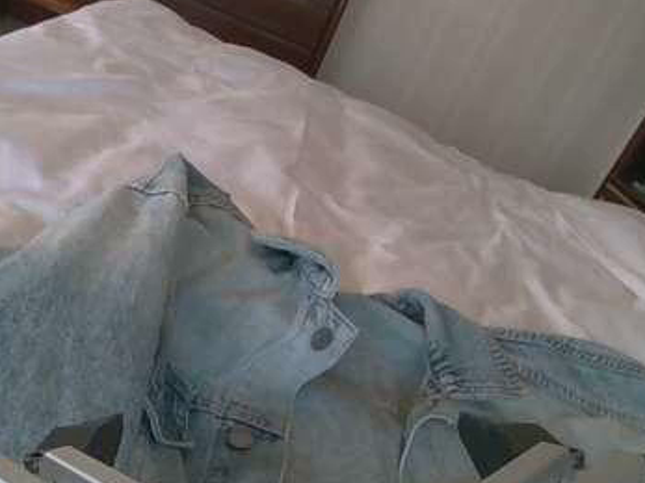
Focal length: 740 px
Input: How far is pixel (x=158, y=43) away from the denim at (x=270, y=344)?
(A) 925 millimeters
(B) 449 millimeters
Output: (A)
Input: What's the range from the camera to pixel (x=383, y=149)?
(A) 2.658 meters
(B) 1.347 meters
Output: (B)
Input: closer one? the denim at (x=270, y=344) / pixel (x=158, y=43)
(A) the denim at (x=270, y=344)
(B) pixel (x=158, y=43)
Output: (A)
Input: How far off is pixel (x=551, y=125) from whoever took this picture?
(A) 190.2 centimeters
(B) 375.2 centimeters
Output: (B)
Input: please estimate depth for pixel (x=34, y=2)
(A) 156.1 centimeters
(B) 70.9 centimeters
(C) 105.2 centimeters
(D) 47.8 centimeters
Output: (A)
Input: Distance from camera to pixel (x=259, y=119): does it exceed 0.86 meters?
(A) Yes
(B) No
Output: (A)
